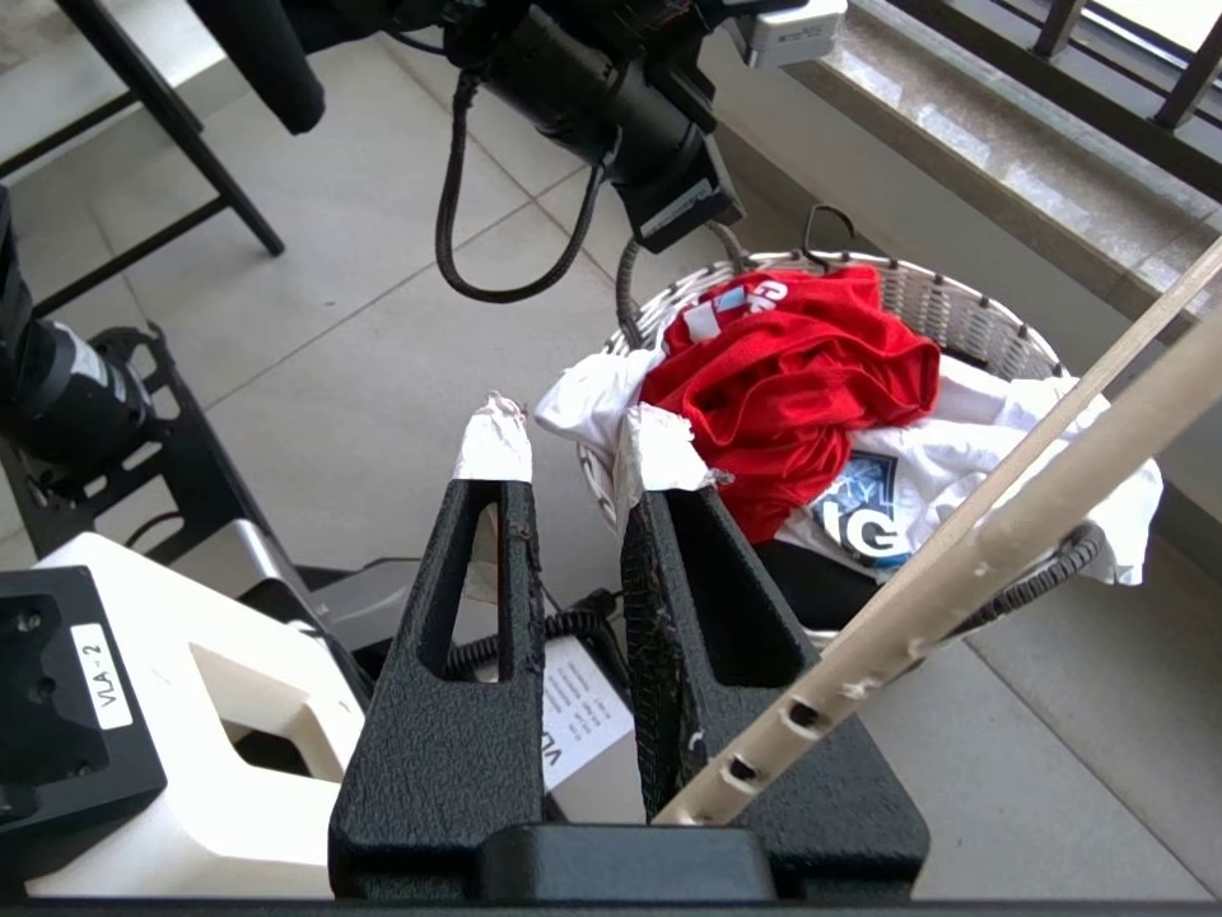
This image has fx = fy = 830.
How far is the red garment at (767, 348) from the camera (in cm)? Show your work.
Actual size ≈ 15.2 cm
Edges: (719, 287), (850, 451)
Size in the image = sqrt((850 - 719)^2 + (451 - 287)^2) = 210 px
Depth = focal length * actual size / size in the image = 830 * 15.2 / 210 = 60.1 cm
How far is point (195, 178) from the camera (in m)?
1.471
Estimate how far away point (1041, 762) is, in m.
0.807
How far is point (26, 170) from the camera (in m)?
1.475
